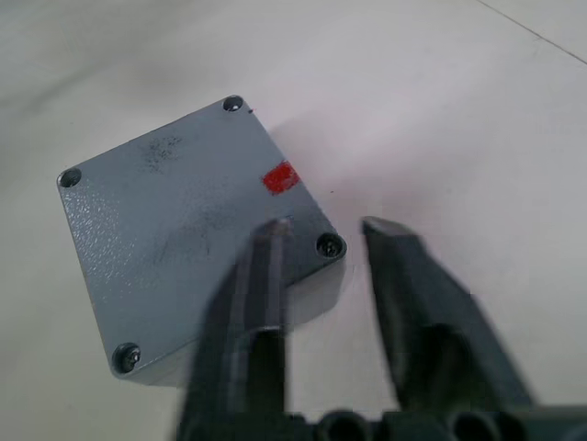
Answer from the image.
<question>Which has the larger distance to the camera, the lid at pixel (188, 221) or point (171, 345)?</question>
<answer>The lid at pixel (188, 221).</answer>
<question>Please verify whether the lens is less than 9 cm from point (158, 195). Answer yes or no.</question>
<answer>No.</answer>
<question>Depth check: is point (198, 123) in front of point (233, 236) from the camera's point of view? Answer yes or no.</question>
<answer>No.</answer>
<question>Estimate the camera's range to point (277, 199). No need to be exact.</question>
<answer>I'd estimate 12 cm.</answer>
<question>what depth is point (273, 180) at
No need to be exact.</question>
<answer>Somewhere near 12 cm.</answer>
